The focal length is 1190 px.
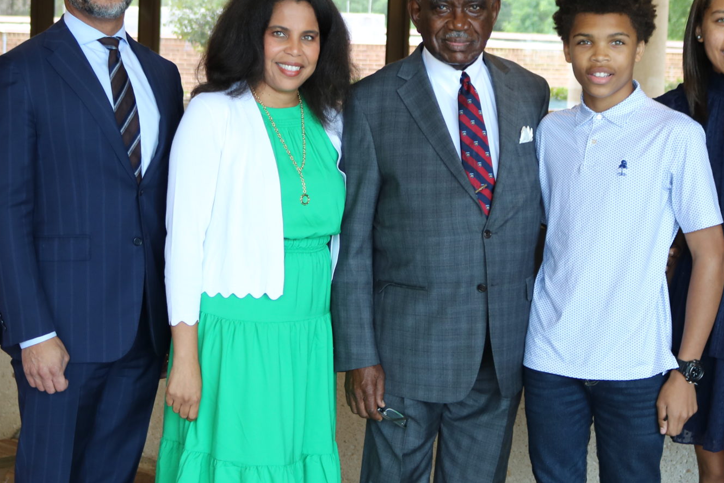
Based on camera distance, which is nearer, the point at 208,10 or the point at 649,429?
the point at 649,429

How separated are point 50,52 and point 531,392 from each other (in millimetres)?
1448

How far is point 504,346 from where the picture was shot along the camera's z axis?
2.98m

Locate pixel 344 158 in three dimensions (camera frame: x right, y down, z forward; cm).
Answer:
(-4, -20, 295)

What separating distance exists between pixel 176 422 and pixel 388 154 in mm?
831

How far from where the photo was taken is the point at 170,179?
109 inches

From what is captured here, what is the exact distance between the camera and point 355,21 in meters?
12.7

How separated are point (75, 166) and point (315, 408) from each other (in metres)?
0.82

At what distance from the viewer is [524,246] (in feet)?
9.79

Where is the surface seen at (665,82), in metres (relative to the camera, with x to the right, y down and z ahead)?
(3.03, -1.59, 12.07)

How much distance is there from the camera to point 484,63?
10.0 ft

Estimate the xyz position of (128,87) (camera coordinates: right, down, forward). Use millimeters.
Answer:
(-570, -377, 2896)

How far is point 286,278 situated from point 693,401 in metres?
1.03

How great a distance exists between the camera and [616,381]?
2900mm

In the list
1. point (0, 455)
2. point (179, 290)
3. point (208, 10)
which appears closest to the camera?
point (179, 290)

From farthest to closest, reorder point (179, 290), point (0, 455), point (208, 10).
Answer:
point (208, 10)
point (0, 455)
point (179, 290)

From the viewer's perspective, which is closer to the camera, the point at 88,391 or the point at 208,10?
the point at 88,391

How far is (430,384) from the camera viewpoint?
9.68 ft

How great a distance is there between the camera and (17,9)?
493 inches

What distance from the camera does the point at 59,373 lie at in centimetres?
283

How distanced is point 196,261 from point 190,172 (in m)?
0.21

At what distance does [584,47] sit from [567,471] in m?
1.06

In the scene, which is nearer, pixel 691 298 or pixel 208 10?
pixel 691 298
